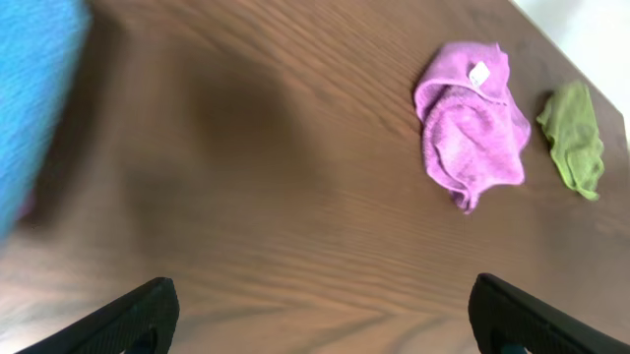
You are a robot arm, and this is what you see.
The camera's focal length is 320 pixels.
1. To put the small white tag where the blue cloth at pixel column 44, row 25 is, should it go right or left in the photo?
Left
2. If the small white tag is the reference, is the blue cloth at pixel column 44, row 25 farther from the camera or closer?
Closer
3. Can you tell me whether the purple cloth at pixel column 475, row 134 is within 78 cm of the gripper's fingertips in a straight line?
Yes
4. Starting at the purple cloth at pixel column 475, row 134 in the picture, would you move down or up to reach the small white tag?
Up
